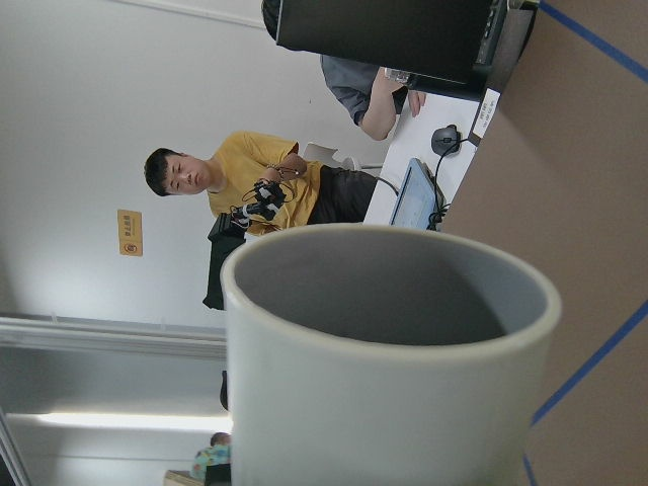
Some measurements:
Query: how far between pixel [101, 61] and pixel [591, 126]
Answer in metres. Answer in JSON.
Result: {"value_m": 2.57}
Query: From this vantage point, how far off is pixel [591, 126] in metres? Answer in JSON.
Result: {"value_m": 0.53}
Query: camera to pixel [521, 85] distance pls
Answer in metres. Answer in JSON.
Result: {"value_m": 0.67}
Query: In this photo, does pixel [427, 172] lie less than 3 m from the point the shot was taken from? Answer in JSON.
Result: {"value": true}
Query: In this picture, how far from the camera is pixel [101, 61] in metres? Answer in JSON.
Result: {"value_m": 2.47}
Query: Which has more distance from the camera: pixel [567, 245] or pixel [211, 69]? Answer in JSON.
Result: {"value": "pixel [211, 69]"}
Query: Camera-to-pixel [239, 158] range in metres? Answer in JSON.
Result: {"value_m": 2.07}
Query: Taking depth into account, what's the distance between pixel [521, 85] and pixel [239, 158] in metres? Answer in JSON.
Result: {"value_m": 1.56}
